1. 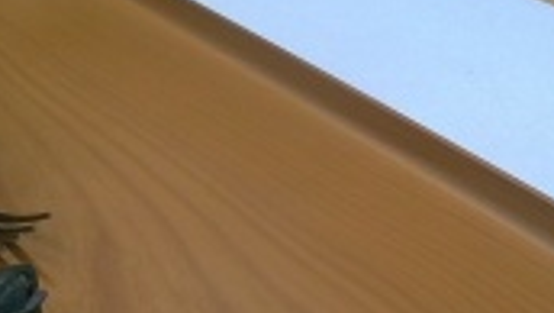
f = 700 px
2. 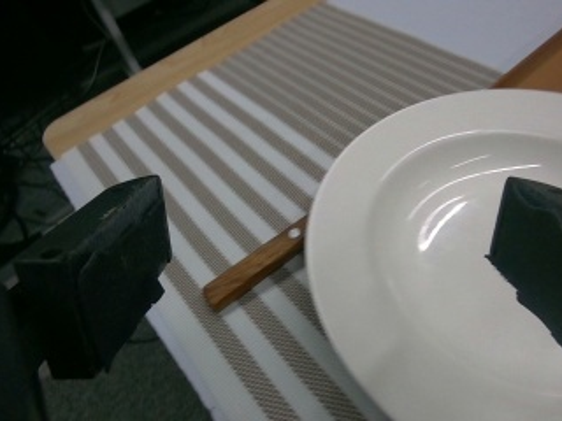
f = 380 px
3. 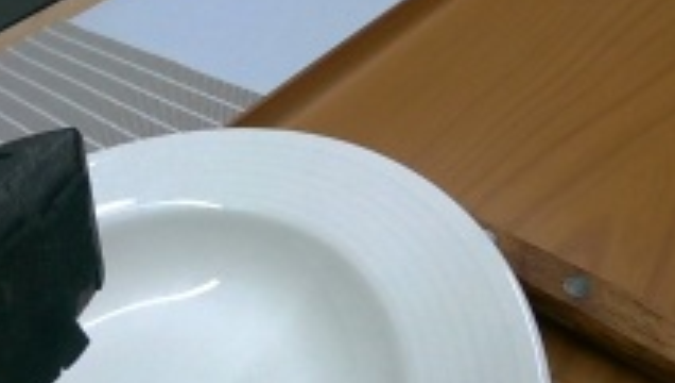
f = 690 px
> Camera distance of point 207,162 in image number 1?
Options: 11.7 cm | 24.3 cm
24.3 cm
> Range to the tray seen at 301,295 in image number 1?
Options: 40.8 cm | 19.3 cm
19.3 cm
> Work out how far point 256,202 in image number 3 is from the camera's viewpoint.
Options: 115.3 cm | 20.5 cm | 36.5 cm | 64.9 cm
20.5 cm
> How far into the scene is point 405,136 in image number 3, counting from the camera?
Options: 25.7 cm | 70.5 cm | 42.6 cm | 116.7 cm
25.7 cm
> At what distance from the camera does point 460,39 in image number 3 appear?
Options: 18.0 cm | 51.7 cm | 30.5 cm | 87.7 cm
30.5 cm
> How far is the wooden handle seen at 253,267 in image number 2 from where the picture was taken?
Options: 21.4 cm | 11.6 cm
21.4 cm
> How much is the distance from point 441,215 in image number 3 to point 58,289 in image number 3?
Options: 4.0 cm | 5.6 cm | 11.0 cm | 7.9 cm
11.0 cm
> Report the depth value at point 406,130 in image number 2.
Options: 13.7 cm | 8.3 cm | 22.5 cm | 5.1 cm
22.5 cm
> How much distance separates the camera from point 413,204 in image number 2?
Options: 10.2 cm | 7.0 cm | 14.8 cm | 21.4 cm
21.4 cm
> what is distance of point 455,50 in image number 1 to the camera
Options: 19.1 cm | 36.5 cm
36.5 cm
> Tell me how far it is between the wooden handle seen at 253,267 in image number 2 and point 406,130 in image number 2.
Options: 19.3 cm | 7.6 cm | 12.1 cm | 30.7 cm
12.1 cm
